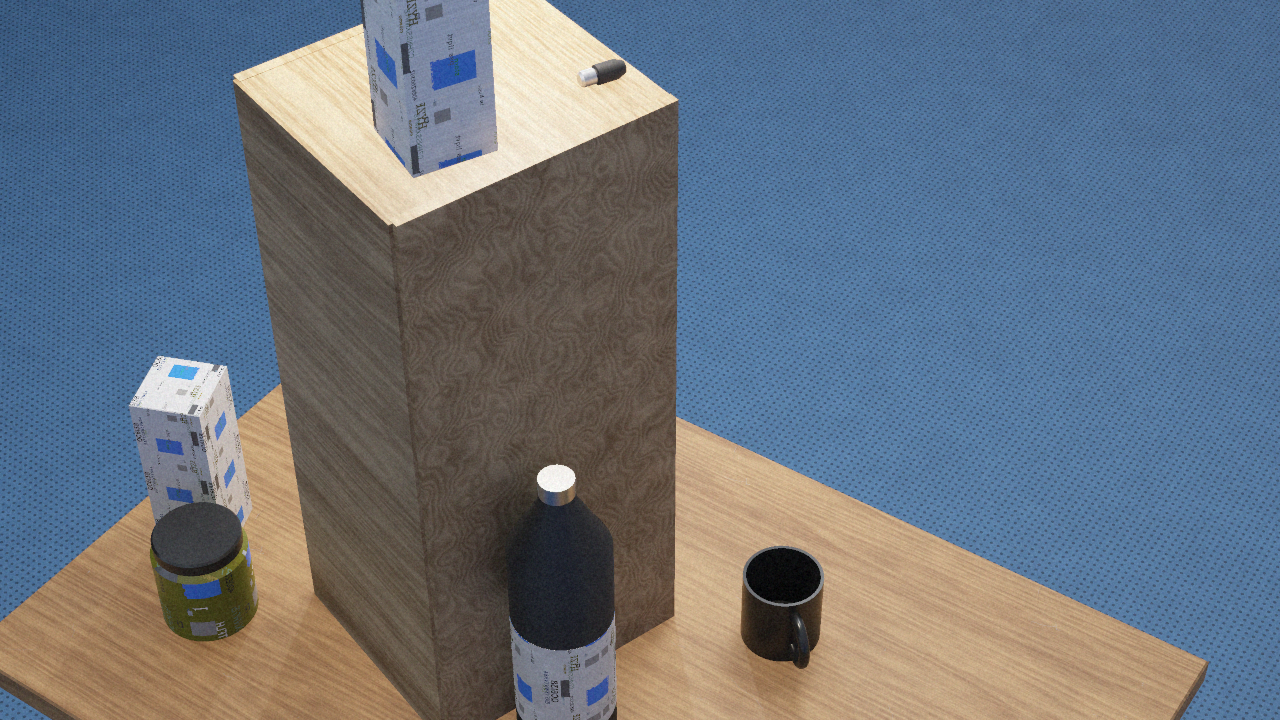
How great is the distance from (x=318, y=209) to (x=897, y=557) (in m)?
0.73

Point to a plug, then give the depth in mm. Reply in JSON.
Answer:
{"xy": [602, 73], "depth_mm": 1613}

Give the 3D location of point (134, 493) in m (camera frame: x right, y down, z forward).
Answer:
(-0.701, 0.185, 2.993)

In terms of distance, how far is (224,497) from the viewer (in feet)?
6.63

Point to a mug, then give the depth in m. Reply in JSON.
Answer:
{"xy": [778, 621], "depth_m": 1.921}

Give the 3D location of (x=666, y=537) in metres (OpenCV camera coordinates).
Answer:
(0.024, 0.158, 1.919)

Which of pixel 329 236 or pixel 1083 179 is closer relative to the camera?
pixel 329 236

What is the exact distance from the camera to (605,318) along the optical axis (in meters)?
1.70

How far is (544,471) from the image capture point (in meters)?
1.70

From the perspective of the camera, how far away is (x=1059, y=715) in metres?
1.91

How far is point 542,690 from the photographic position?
5.927 ft

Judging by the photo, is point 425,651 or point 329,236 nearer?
point 329,236

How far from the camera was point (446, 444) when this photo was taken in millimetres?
1660

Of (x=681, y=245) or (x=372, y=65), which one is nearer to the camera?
(x=372, y=65)

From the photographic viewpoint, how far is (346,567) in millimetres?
1906

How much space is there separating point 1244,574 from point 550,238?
1582 mm

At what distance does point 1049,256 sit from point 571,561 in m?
1.82

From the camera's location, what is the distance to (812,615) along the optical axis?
6.333 feet

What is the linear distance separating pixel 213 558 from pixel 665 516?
40.3cm
